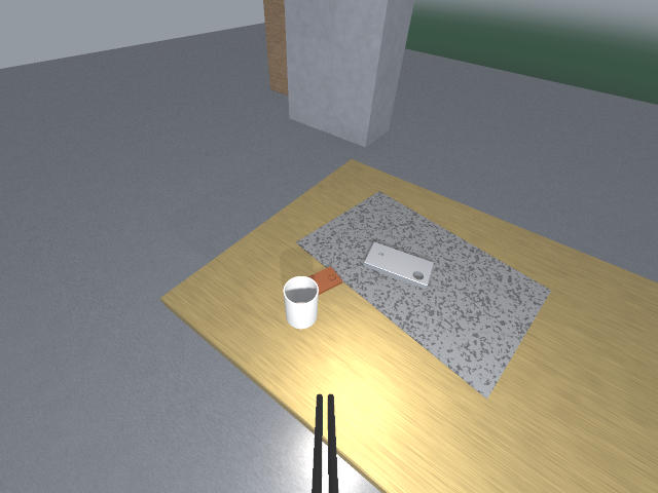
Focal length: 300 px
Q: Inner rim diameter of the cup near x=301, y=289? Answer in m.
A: 0.05 m
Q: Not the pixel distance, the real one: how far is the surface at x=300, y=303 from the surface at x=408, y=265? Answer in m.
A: 0.23 m
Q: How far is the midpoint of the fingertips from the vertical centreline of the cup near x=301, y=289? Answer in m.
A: 0.24 m
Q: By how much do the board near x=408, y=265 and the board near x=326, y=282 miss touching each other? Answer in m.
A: 0.06 m
